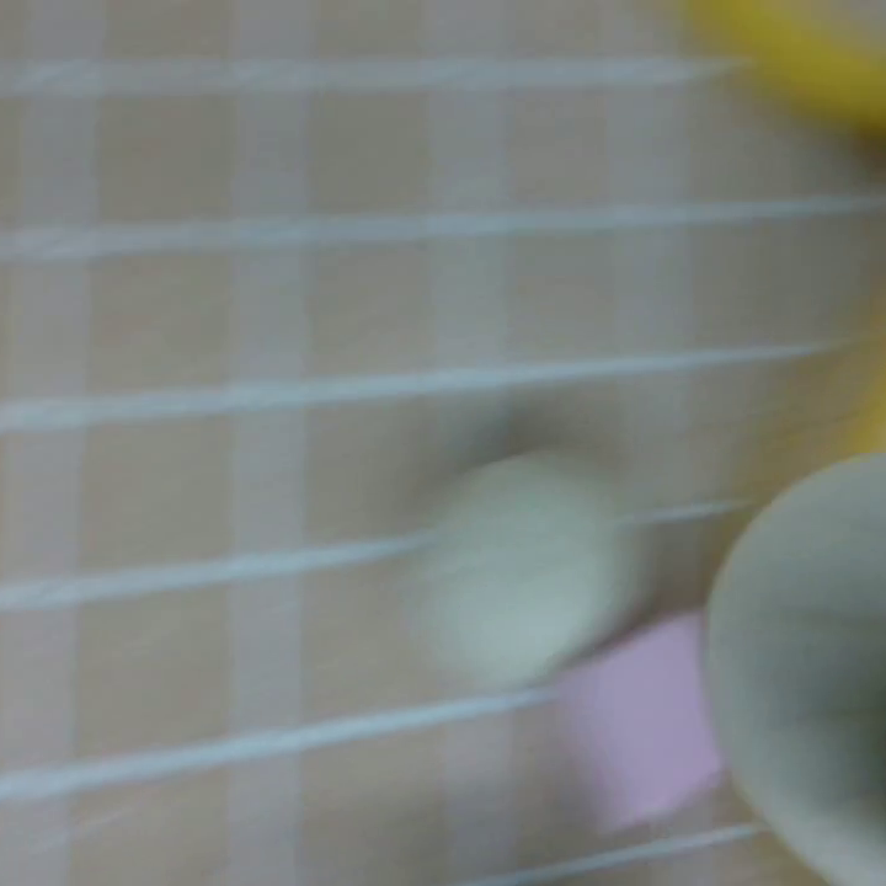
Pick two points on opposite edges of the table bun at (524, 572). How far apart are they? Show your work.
Actual size ≈ 4.6 cm
Endpoints: (473, 471), (568, 659)
Size in the image = √((568 - 473)² + (659 - 471)²) = 211 px
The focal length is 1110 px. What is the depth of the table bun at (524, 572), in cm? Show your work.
Depth = focal length · actual size / size in the image = 1110 · 4.6 / 211 = 24.2 cm
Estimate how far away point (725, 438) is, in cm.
28.8
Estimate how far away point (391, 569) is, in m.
0.265
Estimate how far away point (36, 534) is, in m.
0.250
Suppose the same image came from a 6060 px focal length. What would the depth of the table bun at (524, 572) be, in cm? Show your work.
Depth = focal length · actual size / size in the image = 6060 · 4.6 / 211 = 132.1 cm
